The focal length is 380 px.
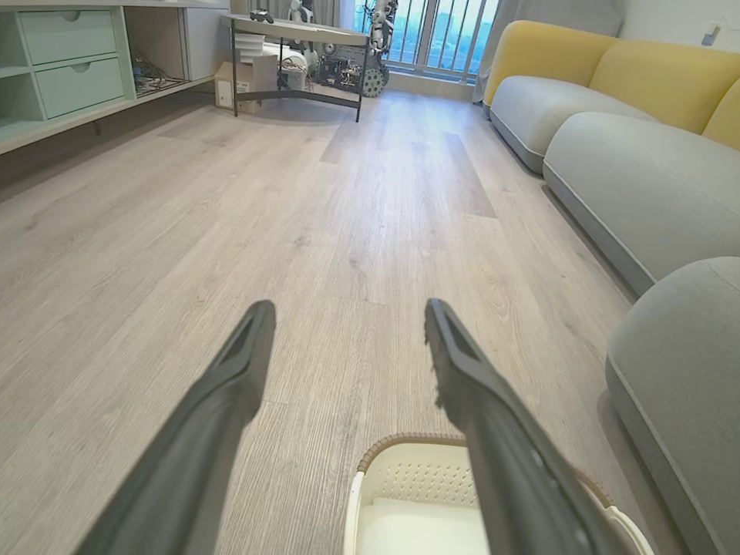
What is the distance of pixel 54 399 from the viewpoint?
59.2 cm

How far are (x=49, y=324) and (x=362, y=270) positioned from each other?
69.0 centimetres

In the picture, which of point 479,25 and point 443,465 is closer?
point 443,465

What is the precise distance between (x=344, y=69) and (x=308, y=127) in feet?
4.905

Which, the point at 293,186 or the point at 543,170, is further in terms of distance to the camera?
the point at 543,170

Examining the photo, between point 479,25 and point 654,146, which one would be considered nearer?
point 654,146

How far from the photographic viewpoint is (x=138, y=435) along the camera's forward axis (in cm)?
56.6

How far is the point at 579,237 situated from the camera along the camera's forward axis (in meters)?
1.378

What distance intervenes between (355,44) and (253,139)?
0.846m

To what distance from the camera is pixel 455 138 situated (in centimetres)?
232.5

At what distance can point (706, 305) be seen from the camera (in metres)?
0.525

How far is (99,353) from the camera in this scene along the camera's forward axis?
67.8 cm

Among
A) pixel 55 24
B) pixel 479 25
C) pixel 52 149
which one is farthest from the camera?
pixel 479 25

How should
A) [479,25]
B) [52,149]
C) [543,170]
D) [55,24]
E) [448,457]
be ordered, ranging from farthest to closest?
[479,25] → [543,170] → [52,149] → [55,24] → [448,457]

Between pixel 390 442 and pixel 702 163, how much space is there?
116.7cm

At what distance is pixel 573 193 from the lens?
1.413 meters

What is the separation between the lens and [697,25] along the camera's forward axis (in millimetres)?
2072

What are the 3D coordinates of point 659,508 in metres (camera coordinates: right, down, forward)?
(0.454, 0.363, 0.589)

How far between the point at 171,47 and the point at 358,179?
3.907 feet

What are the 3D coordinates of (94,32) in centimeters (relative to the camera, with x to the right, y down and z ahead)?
(-93.5, -83.1, 118.2)

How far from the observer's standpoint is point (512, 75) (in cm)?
269.2

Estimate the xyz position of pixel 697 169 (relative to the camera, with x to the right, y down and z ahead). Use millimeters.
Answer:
(860, -284, 969)

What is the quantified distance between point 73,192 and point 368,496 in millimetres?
1283
